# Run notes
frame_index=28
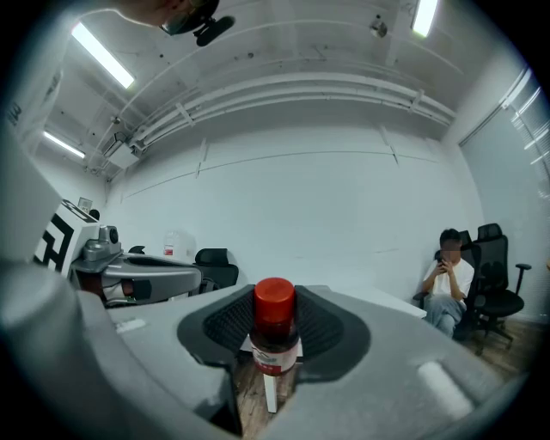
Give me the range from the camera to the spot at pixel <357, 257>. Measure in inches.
40.3 inches
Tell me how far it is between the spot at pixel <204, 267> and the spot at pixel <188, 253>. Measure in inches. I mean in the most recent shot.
12.2 inches
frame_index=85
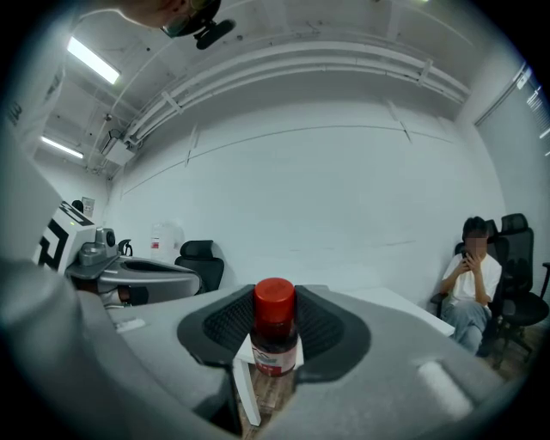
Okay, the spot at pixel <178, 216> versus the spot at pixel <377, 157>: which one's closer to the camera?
The spot at pixel <377, 157>
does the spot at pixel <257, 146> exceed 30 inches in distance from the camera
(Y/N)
Y
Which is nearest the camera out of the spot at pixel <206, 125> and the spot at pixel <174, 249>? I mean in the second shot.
The spot at pixel <174, 249>
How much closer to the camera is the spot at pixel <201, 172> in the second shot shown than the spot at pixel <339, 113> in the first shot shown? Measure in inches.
8.6 inches
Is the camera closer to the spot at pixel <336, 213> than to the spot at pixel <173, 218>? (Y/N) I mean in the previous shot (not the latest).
Y
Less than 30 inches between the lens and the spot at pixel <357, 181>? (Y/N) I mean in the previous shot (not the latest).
N
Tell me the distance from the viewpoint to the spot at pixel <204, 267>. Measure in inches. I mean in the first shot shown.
42.9 inches
